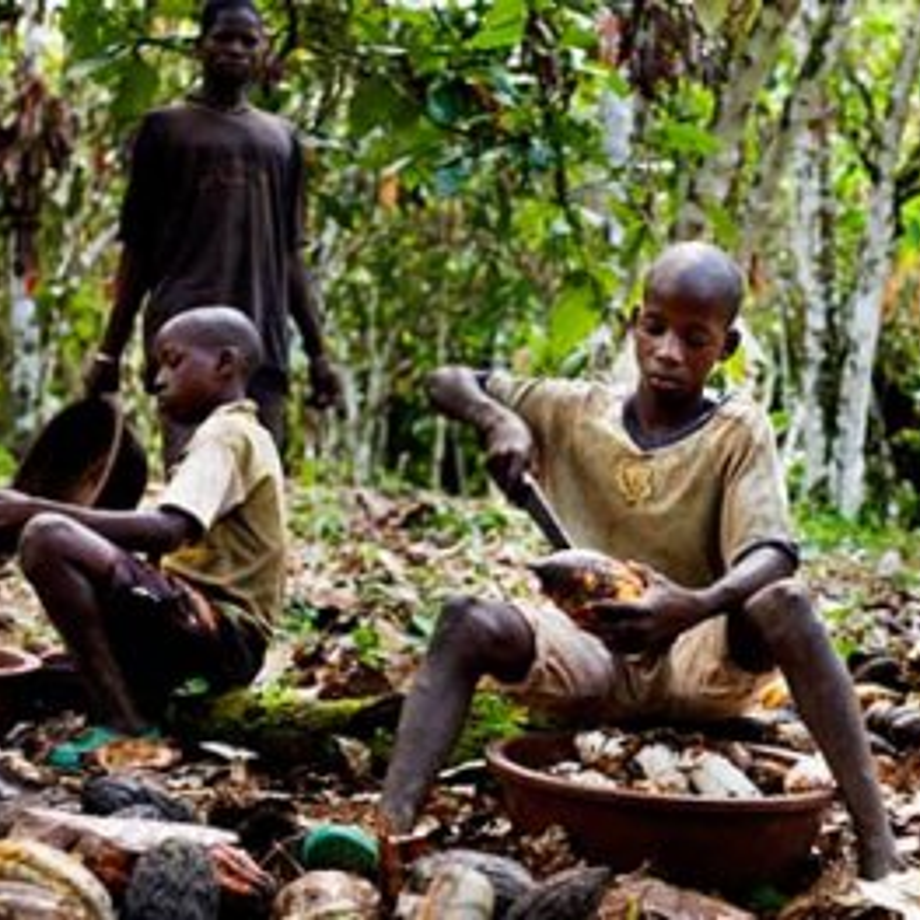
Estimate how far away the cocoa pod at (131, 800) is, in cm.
265.8
